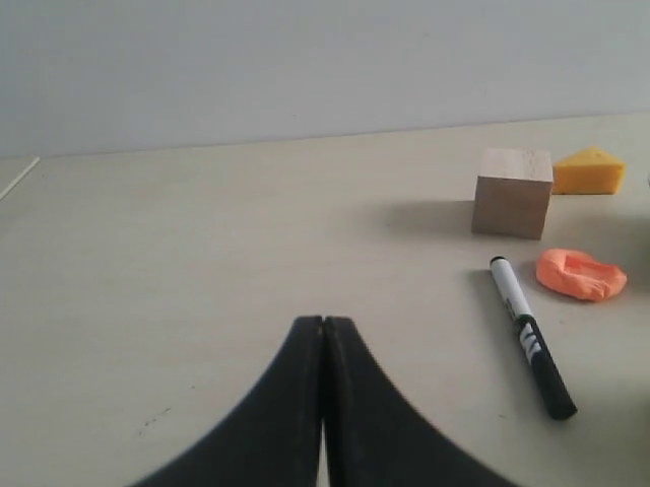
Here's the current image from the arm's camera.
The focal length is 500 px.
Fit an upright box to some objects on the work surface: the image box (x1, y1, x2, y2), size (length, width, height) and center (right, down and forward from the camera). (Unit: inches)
- black and white marker: [490, 256, 577, 420]; [5.5, 0.6, 0.6]; [5.5, 2.4, 14.0] in

